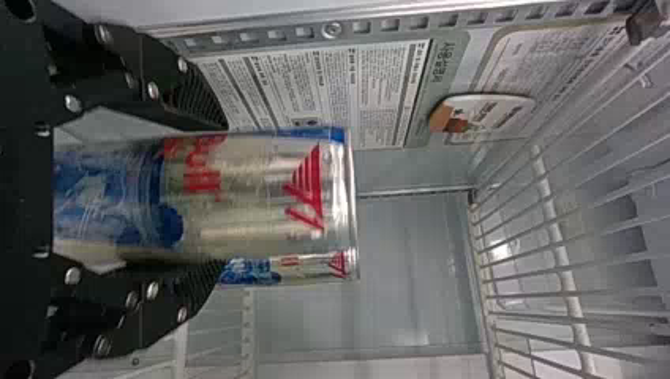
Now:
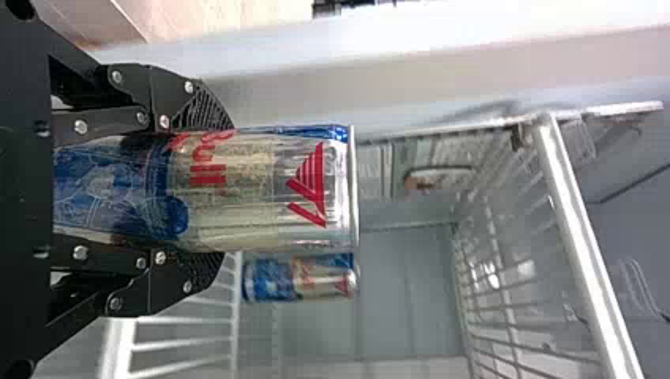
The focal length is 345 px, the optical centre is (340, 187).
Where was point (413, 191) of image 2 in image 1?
[435, 137]
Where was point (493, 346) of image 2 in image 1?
[532, 344]
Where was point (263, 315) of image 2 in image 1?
[231, 303]
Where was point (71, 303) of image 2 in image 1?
on the gripper
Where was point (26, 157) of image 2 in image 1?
on the gripper
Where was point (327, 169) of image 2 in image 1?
moved
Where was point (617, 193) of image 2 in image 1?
out of view
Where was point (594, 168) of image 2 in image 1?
out of view
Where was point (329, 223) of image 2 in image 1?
moved
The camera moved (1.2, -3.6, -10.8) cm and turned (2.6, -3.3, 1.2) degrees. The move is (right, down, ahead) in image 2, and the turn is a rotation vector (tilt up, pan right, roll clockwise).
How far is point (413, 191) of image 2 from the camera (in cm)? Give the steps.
In image 1: (435, 137)
Lens distortion: small
With the camera's turn undone = (435, 137) rotated by (-2.6, 3.3, -1.2) degrees = (455, 150)
Shift in x = 455 - 413 = 42 px
Pixels from centre = 455 - 340 = 115 px
Depth = (focal length * move right - pixels from centre * move ahead) / shift = (345 * 1.2 - 115 * (-10.8)) / 42 = (414 - (-1242)) / 42 = 1656 / 42 = 39.4 cm
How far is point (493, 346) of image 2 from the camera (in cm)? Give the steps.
In image 1: (532, 344)
Lens distortion: small
With the camera's turn undone = (532, 344) rotated by (-2.6, 3.3, -1.2) degrees = (567, 365)
Shift in x = 567 - 493 = 74 px
Pixels from centre = 567 - 340 = 227 px
Depth = (focal length * move right - pixels from centre * move ahead) / shift = (345 * 1.2 - 227 * (-10.8)) / 74 = (414 - (-2451.6)) / 74 = 2865.6 / 74 = 38.7 cm
